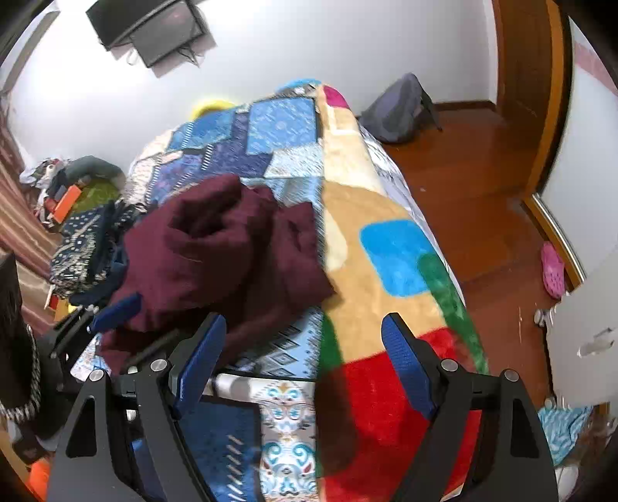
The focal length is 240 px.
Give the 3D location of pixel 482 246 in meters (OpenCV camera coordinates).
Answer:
(0.729, -0.038, 0.751)

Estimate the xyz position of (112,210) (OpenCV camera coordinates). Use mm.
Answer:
(-450, -109, 436)

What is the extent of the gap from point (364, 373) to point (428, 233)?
41.5cm

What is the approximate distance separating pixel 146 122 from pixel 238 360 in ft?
5.533

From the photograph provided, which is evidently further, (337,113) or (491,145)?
(491,145)

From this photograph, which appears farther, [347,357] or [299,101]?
[299,101]

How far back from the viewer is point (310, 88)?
616 mm

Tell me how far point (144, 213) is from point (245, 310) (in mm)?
504

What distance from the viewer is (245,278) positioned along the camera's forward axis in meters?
0.190

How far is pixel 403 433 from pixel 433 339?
0.087m

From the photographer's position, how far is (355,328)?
211mm

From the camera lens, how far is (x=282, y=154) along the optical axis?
557mm

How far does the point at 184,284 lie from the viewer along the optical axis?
147mm

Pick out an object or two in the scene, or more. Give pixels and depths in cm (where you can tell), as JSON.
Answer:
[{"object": "pink shoe", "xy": [552, 270]}, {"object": "grey backpack", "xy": [398, 108], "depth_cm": 105.7}, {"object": "bedspread", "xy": [386, 247], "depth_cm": 26.4}]

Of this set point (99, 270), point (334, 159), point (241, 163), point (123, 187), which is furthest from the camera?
point (123, 187)

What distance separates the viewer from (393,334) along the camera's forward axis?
0.096m

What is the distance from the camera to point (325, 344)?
206mm

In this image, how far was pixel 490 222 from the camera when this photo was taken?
2.585 ft
